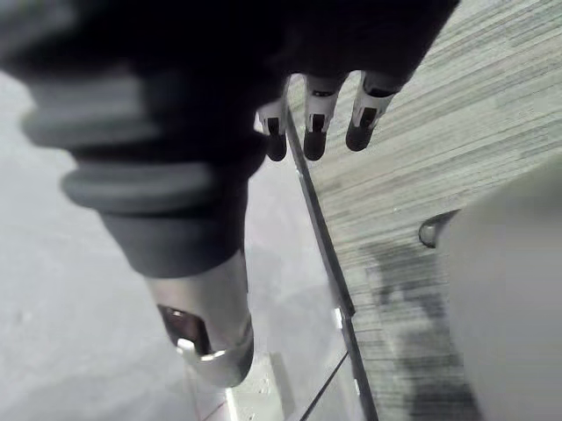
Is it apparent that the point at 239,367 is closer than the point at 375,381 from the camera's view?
Yes

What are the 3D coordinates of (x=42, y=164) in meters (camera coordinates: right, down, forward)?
(-0.198, -0.048, 0.226)

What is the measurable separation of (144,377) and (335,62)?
0.922 ft

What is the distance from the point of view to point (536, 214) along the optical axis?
0.12 metres

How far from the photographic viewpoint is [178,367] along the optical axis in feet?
0.88

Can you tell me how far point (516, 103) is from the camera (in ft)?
1.64

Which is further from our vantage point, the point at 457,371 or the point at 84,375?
the point at 457,371

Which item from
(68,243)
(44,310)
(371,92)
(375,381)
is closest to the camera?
(371,92)

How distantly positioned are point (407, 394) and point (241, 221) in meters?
0.73

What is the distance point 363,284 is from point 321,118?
583 millimetres

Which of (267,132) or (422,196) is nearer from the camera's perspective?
(267,132)

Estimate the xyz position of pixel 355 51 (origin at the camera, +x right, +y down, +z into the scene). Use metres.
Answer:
(0.022, -0.045, 0.071)

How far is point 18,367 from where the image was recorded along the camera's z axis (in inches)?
6.74

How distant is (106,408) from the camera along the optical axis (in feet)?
0.67

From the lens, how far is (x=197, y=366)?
82mm

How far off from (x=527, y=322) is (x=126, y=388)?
0.28 meters

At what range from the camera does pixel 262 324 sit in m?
0.40

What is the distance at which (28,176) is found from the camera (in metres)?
0.21

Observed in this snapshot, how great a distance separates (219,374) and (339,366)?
56.7 cm

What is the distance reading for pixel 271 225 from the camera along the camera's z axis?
520mm

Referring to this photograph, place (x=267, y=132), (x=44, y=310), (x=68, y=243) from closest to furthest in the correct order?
(x=267, y=132), (x=44, y=310), (x=68, y=243)

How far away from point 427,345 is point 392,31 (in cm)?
67.5

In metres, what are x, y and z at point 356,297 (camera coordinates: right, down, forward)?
(0.207, 0.196, 0.662)
